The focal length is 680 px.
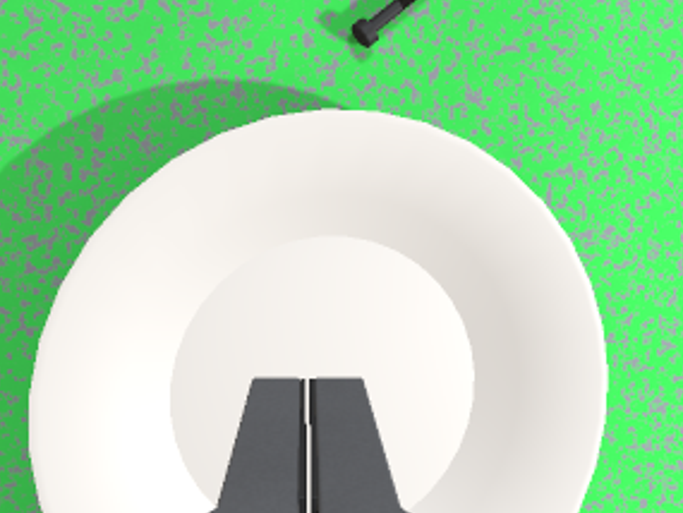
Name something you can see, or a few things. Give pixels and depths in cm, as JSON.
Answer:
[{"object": "bolt", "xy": [391, 10], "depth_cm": 23.0}, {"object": "plate", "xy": [322, 293], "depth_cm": 23.9}]

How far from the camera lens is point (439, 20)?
24.2 centimetres

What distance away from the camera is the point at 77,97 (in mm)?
213

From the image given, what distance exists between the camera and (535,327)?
251mm

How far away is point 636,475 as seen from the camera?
286 mm

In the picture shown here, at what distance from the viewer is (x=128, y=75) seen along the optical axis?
0.22 m

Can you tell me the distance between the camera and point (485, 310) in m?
0.25

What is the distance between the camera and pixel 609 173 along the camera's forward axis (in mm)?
267

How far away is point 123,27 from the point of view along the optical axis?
0.21m
